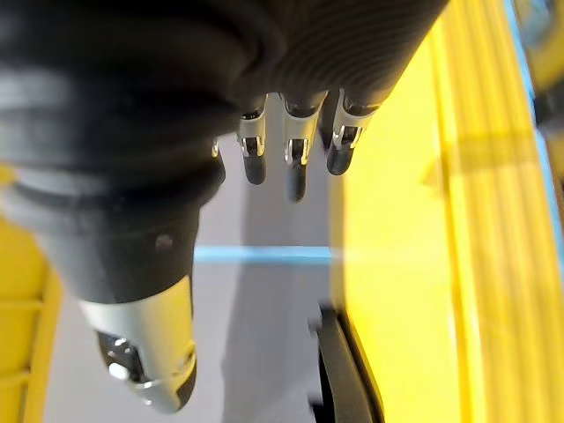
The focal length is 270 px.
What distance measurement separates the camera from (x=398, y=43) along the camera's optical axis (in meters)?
0.068

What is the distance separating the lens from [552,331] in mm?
165

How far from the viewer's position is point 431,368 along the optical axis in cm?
15.2

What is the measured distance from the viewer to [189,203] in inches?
2.48

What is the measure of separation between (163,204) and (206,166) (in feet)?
0.043

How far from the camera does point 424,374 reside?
0.157 m

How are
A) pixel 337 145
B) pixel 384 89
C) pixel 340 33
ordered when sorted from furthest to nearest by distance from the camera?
1. pixel 337 145
2. pixel 384 89
3. pixel 340 33

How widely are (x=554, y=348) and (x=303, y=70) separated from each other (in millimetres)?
229

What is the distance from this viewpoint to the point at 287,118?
0.458 ft

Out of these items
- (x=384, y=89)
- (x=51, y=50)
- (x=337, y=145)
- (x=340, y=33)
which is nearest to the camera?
(x=51, y=50)

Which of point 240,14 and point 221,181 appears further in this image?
point 221,181

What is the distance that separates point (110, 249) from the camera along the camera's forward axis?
0.050 m

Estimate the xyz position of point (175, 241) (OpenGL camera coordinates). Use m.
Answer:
(-0.023, -0.005, -0.061)

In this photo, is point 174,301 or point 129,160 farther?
point 174,301

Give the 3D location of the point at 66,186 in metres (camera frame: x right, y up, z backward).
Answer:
(-0.035, 0.006, -0.045)

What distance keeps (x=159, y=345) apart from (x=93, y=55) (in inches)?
2.69

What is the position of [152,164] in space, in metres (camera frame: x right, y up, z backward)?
(-0.022, 0.010, -0.048)

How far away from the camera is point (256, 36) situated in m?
0.048

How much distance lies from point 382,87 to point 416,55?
6.78 inches

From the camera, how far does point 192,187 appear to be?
6.0cm

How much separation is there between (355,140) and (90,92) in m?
0.132

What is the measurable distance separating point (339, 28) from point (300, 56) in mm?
10

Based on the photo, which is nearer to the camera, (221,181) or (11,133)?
(11,133)
